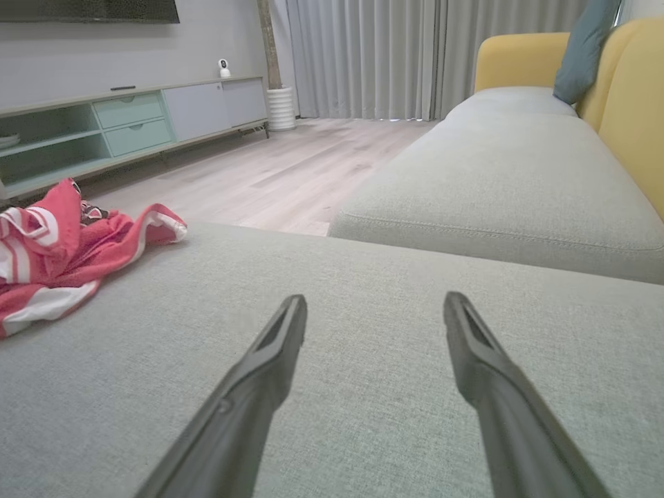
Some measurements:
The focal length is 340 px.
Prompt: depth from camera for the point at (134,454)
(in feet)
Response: 0.7 feet

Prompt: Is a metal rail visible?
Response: no

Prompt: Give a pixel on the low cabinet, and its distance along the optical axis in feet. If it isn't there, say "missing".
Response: (99,124), 6.6 feet

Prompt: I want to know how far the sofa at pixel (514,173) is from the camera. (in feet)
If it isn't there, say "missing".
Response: 2.0 feet

